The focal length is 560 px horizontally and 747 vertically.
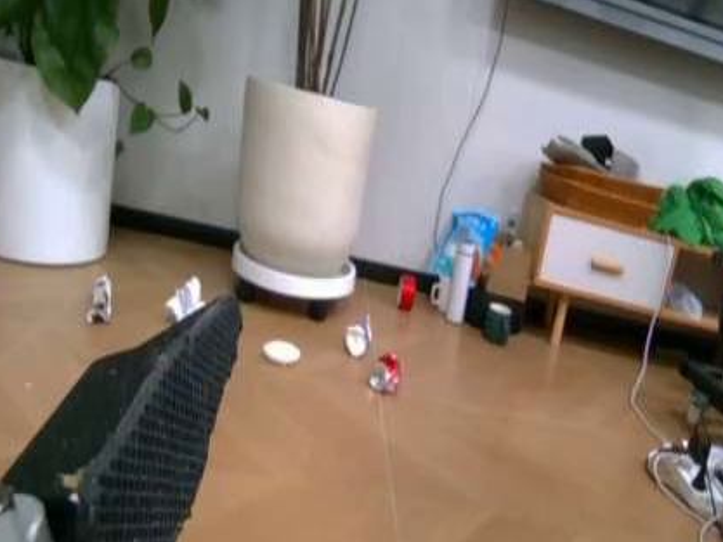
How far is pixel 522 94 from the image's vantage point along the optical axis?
2.055m

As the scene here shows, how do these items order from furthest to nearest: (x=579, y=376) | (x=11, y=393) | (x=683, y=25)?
1. (x=683, y=25)
2. (x=579, y=376)
3. (x=11, y=393)

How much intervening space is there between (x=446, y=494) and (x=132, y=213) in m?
1.507

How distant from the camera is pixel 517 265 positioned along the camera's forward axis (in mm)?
1862

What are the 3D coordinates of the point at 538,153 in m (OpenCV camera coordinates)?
(0.677, -0.336, 2.088)

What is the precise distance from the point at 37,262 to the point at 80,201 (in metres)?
0.167

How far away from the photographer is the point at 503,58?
2032 millimetres

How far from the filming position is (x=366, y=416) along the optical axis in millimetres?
1243

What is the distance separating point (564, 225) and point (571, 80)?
1.595ft

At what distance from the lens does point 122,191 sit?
2.099 m

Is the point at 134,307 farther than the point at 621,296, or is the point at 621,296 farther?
the point at 621,296

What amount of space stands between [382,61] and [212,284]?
83.8cm

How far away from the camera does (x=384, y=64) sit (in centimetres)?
203.8

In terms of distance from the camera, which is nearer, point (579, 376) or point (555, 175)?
point (579, 376)

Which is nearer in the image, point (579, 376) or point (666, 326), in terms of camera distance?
point (579, 376)

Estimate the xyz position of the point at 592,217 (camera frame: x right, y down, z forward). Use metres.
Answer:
(0.785, -0.138, 1.836)

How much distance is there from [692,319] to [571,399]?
2.157 ft

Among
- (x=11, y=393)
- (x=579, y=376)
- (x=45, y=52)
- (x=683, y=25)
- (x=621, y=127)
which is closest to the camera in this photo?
(x=11, y=393)

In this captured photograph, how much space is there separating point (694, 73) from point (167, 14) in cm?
193.1

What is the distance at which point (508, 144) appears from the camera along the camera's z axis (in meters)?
2.082

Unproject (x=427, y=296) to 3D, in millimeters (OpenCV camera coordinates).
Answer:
(256, 74, 2108)

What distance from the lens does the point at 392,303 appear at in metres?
1.950

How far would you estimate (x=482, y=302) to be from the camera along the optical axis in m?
1.886
